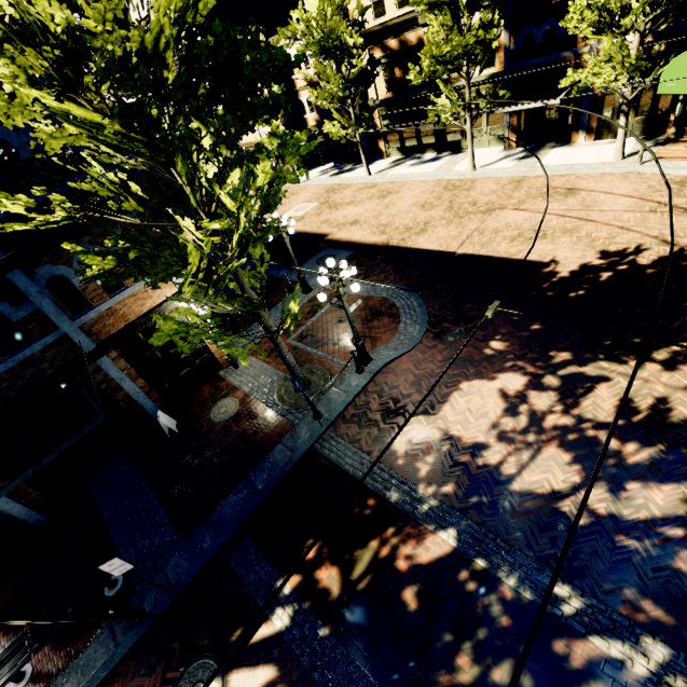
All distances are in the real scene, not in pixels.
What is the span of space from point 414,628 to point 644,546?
4.13m

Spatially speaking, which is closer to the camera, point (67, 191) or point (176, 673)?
point (176, 673)

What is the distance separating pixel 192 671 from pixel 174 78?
33.7 feet

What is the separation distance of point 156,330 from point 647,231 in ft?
55.2

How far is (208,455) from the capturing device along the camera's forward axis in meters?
9.99

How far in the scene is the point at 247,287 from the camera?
28.4ft

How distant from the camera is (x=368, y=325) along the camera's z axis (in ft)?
40.8

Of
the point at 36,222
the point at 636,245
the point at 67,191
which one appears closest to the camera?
the point at 36,222

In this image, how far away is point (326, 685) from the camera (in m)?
5.71

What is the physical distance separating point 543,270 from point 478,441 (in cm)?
737

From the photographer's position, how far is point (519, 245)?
536 inches

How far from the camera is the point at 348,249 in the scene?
58.1 feet

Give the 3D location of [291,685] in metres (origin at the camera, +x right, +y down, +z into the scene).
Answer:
(-0.87, 5.77, 5.84)

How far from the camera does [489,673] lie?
17.3 ft

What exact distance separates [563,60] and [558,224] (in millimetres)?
10251

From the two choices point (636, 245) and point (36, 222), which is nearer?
point (36, 222)

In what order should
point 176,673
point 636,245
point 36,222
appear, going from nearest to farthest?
1. point 36,222
2. point 176,673
3. point 636,245

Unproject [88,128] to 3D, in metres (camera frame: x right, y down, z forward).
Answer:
(-3.80, -3.21, 5.15)

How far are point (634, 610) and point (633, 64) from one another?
720 inches

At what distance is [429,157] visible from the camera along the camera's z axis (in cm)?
2470

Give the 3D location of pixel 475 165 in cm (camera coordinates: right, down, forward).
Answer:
(773, -1046, 2025)

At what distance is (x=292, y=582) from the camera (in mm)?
6990

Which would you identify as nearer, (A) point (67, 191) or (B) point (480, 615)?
(B) point (480, 615)
